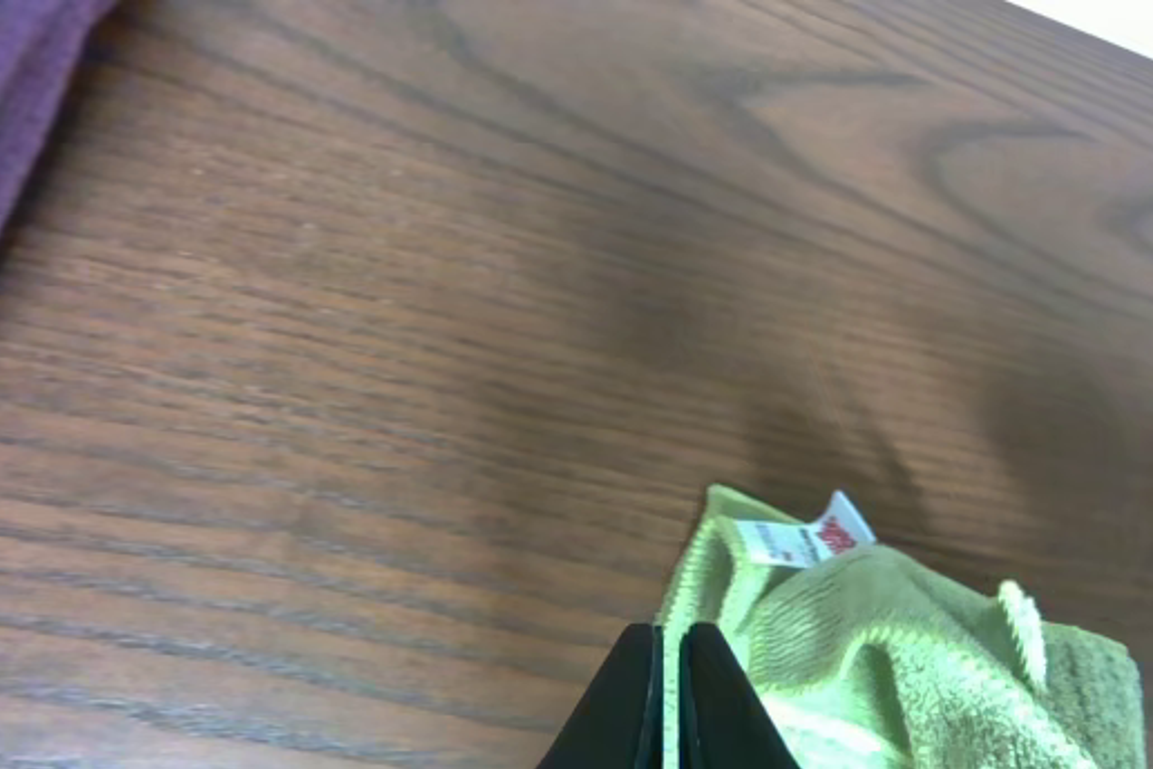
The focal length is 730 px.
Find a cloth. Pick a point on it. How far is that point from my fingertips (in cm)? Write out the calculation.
Where the fingertips would meet: at (659, 660), depth: about 9.5 cm
Cloth: at (941, 700), depth: about 19.3 cm
Ahead = object depth - fingertip depth = 19.3 - 9.5 = 9.8 cm
Right of the fingertips: about 7.4 cm
Down from the fingertips: about 4.6 cm
Distance = sqrt(ahead^2 + right^2 + down^2) = sqrt(9.8^2 + 7.4^2 + 4.6^2) = 13.1 cm
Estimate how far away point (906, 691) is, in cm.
19.3
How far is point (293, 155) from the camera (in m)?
0.214
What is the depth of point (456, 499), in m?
0.205
